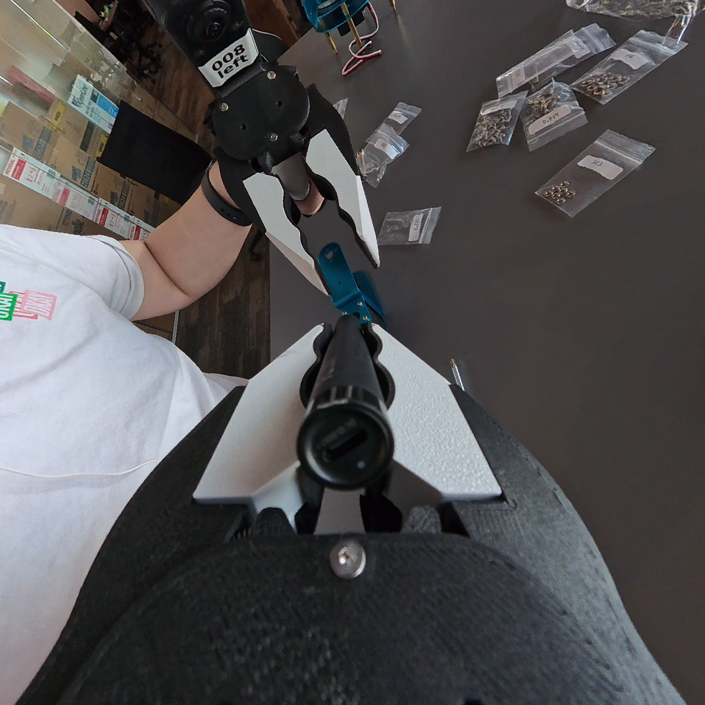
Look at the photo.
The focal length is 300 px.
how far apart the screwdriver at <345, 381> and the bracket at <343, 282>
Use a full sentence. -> The vector from the screwdriver at <345, 381> to the bracket at <343, 282> has a length of 19.5 cm.
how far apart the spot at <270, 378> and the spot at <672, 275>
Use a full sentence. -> The distance of the spot at <270, 378> from the spot at <672, 275> is about 25.6 cm.
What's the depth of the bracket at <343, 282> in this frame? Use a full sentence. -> The z-distance from the camera to the bracket at <343, 282> is 25.3 cm.
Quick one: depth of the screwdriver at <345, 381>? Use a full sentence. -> The z-distance from the camera to the screwdriver at <345, 381> is 6.9 cm.
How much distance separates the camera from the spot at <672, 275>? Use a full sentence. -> In camera coordinates, the spot at <672, 275> has a depth of 19.0 cm.
